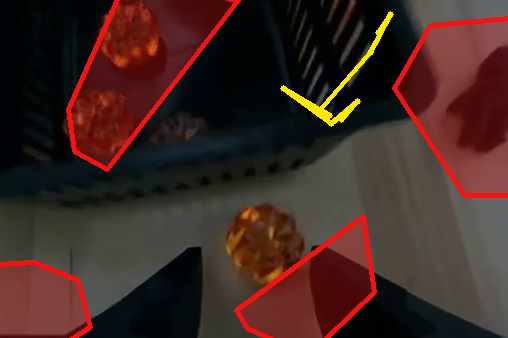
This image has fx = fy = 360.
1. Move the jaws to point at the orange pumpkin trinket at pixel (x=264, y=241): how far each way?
Right 0.2 centimeters and up 0.8 centimeters
